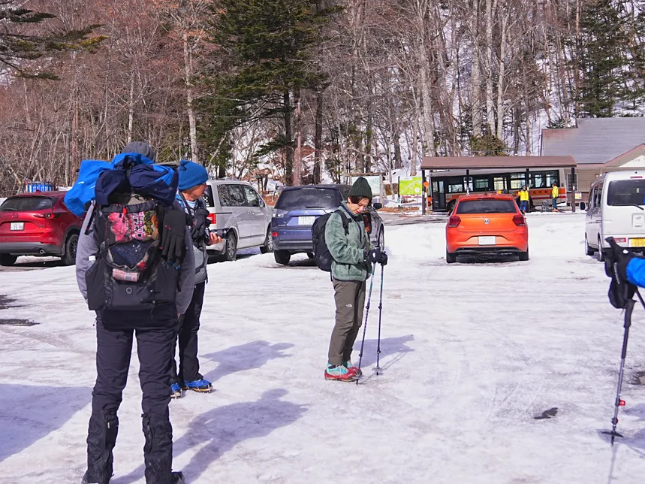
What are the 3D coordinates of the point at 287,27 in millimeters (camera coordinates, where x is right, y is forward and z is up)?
(-2102, 49443, 12721)

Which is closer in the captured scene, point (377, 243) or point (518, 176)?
point (377, 243)

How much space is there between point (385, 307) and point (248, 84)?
39.2 meters

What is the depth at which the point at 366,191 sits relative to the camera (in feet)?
23.8

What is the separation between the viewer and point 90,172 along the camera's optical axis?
16.7ft

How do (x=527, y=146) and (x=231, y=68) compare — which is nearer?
(x=231, y=68)

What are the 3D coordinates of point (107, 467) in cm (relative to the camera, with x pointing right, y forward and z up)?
(-117, 468, -122)

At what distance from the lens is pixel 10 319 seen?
11427mm

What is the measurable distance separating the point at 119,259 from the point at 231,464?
63.0 inches

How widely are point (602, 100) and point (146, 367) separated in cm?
6278

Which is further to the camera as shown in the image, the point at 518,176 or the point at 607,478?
the point at 518,176

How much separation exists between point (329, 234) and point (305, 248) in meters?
10.7

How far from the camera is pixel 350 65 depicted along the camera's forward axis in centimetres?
5848

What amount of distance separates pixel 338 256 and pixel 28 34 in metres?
23.8

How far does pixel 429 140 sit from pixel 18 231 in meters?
38.4

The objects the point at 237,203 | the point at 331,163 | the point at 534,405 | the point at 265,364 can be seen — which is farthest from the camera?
the point at 331,163

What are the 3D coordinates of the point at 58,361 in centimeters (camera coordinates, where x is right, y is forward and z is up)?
(-264, 850, -119)

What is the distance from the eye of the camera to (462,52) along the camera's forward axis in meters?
68.4

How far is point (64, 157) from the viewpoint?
50.9m

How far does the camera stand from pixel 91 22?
51.6 m

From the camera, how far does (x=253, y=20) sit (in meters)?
49.2

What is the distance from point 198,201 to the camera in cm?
818

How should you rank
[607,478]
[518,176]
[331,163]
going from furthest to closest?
1. [331,163]
2. [518,176]
3. [607,478]
